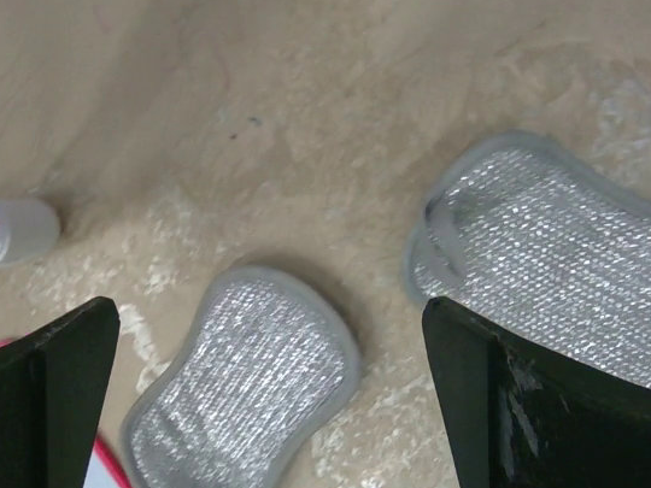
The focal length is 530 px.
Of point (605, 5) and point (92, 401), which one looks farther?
point (605, 5)

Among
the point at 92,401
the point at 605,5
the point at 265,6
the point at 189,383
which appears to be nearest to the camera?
the point at 92,401

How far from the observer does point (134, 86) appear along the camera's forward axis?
0.271 meters

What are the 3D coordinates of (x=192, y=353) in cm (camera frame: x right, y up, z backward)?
(-7.1, -5.8, -27.3)

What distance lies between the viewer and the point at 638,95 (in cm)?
23.4

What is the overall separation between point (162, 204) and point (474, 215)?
160 millimetres

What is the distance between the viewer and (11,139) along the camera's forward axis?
28.9cm

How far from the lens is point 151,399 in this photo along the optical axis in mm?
289

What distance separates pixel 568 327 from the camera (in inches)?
9.50

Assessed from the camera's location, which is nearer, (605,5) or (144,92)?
(605,5)

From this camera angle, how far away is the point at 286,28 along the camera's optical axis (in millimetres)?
254

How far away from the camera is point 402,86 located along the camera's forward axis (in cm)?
24.9

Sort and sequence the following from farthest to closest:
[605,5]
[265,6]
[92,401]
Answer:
1. [265,6]
2. [605,5]
3. [92,401]

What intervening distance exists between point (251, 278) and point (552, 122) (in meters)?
0.156

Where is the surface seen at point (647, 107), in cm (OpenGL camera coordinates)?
(13.5, 5.8, -23.4)

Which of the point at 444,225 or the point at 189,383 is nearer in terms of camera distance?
the point at 444,225

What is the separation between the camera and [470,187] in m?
0.229

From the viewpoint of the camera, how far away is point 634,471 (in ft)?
0.219

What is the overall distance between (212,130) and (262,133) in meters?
0.027

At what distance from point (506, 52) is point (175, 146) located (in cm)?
16.6

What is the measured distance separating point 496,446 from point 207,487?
0.769 ft

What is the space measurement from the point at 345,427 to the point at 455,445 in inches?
6.32

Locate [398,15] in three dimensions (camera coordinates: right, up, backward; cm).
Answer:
(3.3, 10.5, -24.5)
